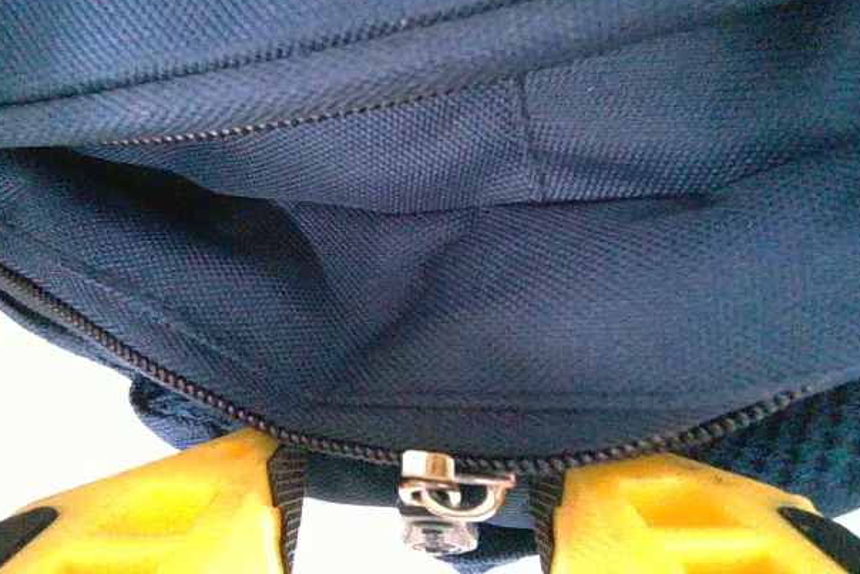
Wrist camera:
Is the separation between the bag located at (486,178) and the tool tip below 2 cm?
nope
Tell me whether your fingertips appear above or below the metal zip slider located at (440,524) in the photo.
above
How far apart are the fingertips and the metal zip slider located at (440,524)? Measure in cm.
1.3 cm
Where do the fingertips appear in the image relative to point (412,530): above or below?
above
